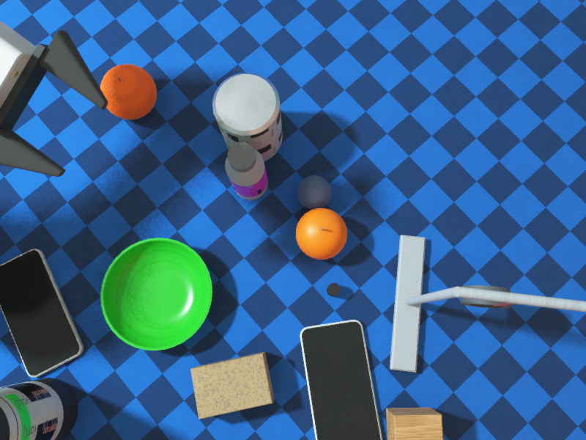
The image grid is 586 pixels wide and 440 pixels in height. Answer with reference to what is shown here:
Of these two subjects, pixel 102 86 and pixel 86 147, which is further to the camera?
pixel 86 147

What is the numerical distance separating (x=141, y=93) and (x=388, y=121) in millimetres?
312

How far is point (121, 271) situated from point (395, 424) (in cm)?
35.9

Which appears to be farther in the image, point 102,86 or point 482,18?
point 482,18

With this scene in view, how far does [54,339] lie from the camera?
0.628m

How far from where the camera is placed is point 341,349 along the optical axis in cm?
62.2

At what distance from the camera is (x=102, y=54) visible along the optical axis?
2.322 feet

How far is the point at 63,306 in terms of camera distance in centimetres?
63.5

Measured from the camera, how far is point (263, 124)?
57.0 cm

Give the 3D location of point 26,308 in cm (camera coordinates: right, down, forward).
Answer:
(-32.1, 10.6, 63.5)

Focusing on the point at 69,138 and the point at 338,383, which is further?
the point at 69,138

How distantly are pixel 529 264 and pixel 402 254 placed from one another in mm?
158

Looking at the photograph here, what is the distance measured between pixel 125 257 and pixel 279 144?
9.16 inches

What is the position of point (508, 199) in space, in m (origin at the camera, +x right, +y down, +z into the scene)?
(0.271, -0.026, 0.664)

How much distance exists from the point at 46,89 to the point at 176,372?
406 millimetres

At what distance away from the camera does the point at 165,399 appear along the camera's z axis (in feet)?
2.037

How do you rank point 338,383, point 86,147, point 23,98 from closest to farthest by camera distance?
1. point 23,98
2. point 338,383
3. point 86,147

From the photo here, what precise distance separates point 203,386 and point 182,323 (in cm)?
8.3

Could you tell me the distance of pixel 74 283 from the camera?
25.53 inches

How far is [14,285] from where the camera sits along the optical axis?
2.101 feet

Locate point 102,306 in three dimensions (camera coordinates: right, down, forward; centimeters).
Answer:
(-22.0, 10.0, 61.0)

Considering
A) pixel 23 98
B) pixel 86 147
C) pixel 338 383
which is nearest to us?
pixel 23 98

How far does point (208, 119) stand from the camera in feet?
2.258
